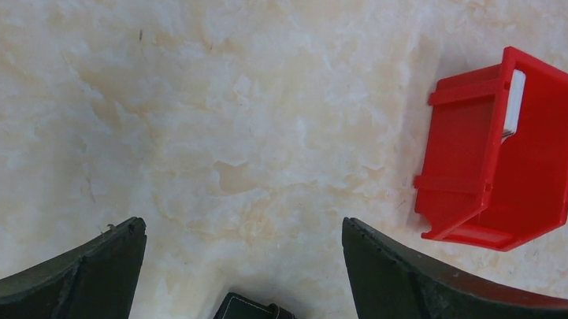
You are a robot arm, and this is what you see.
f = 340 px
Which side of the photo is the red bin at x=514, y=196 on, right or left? right
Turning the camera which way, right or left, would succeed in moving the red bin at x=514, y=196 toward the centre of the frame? right
